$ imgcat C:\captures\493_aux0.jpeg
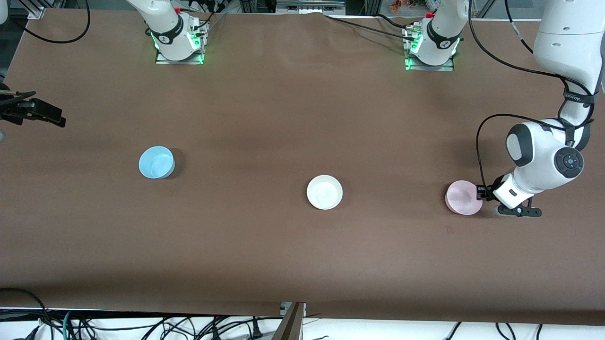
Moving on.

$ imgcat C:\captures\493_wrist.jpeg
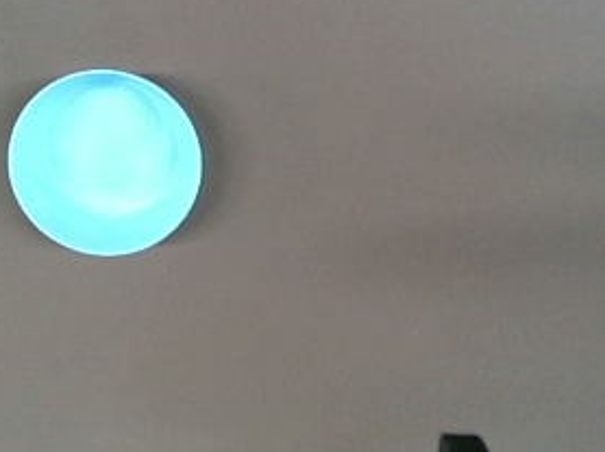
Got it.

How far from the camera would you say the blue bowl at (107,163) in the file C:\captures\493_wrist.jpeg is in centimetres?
56 centimeters
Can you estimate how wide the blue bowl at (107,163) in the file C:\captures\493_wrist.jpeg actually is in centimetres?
12 centimeters
